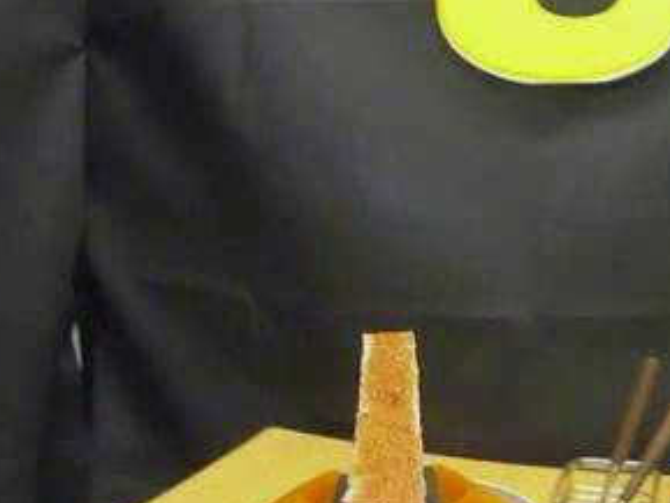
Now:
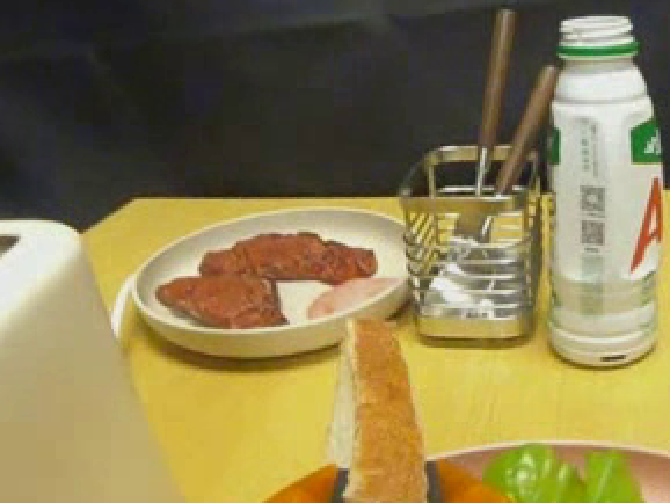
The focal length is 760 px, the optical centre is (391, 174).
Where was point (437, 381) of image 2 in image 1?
out of view
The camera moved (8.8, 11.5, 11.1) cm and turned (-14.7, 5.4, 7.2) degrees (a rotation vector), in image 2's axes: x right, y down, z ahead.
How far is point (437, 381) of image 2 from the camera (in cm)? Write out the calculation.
In image 1: out of view, so can't triangulate
Depth ≈ 40.6 cm
